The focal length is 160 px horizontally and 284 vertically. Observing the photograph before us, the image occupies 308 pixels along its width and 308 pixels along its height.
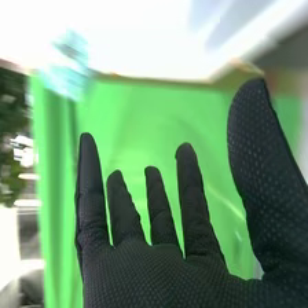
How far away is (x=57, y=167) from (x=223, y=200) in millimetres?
1190

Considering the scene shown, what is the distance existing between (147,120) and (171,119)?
16.3 cm

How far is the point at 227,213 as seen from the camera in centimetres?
112.1

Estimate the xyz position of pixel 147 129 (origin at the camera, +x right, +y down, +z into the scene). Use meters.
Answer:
(-0.054, -0.091, 1.087)

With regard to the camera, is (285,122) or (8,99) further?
(8,99)

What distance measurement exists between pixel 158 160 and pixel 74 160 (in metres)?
0.597

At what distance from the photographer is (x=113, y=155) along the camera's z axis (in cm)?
110.2

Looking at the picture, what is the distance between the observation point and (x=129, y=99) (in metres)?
1.087

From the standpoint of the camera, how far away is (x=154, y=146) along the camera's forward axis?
3.578 ft

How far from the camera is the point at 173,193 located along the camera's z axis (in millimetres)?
1110

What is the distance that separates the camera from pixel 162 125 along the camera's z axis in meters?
1.085

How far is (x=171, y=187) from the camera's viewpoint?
1.106m

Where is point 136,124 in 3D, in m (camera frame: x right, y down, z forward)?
(-0.131, -0.113, 1.090)

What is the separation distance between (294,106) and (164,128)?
935mm

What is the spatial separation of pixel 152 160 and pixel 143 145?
8.3 cm

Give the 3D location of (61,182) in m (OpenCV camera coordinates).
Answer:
(-0.669, 0.116, 1.093)

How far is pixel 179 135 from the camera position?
109.2 cm

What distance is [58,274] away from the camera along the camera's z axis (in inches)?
43.57

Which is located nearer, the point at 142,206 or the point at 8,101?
the point at 142,206

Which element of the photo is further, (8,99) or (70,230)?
(8,99)

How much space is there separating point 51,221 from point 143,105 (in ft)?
2.634
